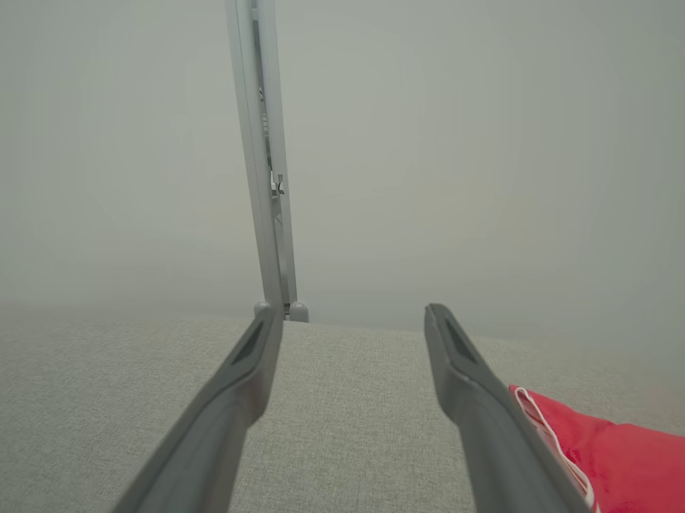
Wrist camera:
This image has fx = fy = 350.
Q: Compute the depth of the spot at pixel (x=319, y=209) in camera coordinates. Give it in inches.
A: Around 25.0 inches.
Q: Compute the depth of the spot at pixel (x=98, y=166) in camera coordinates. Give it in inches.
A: Around 26.9 inches.
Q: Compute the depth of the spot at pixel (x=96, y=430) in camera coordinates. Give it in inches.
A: Around 10.0 inches.
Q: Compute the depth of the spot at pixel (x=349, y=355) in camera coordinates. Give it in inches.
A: Around 13.7 inches.
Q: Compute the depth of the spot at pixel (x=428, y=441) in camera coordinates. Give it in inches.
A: Around 9.7 inches.
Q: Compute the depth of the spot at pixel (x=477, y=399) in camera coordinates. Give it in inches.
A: Around 2.8 inches.
